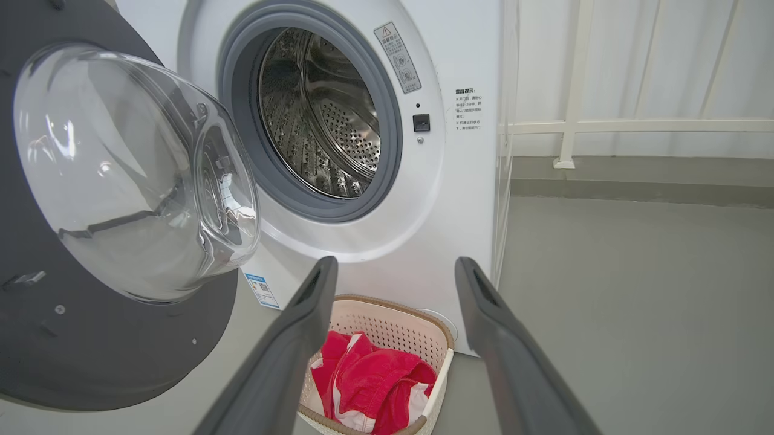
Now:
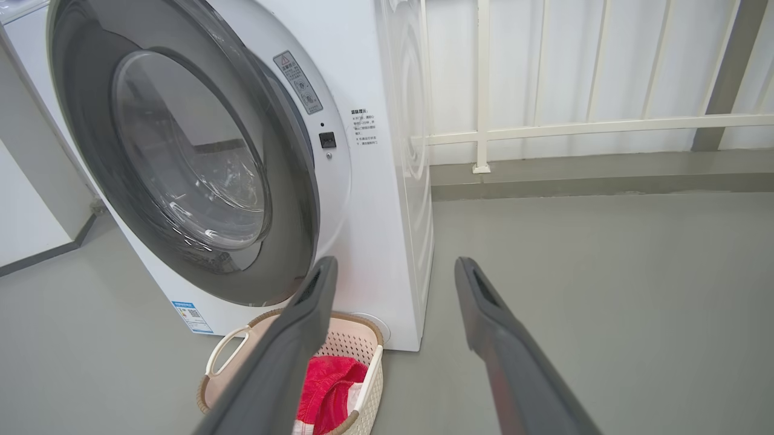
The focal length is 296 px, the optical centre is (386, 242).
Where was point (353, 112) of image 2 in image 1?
[458, 92]
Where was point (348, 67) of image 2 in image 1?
[460, 39]
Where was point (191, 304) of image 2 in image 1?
[262, 278]
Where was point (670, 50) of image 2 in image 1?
out of view
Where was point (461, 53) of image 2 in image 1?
[553, 34]
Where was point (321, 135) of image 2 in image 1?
[415, 117]
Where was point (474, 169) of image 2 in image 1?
[555, 163]
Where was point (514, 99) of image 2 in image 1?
[612, 87]
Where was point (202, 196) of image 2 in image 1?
[283, 174]
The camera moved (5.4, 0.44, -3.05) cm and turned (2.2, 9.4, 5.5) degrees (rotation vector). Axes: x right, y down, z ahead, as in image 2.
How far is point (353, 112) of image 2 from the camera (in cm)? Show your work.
In image 1: (458, 92)
Lens distortion: small
Corrected for the turn = (458, 92) rotated by (-2.2, -9.4, -5.5) degrees = (394, 105)
Disparity in x = 394 - 353 = 41 px
Pixels from centre = 394 - 386 = 8 px
Depth = (focal length * move right - pixels from centre * move ahead) / disparity = (296 * 5.4 - 8 * (-3.05)) / 41 = (1598.4 - (-24.4)) / 41 = 1622.8 / 41 = 39.6 cm
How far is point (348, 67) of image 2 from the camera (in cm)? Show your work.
In image 1: (460, 39)
Lens distortion: small
Corrected for the turn = (460, 39) rotated by (-2.2, -9.4, -5.5) degrees = (391, 56)
Disparity in x = 391 - 348 = 43 px
Pixels from centre = 391 - 386 = 5 px
Depth = (focal length * move right - pixels from centre * move ahead) / disparity = (296 * 5.4 - 5 * (-3.05)) / 43 = (1598.4 - (-15.25)) / 43 = 1613.65 / 43 = 37.5 cm
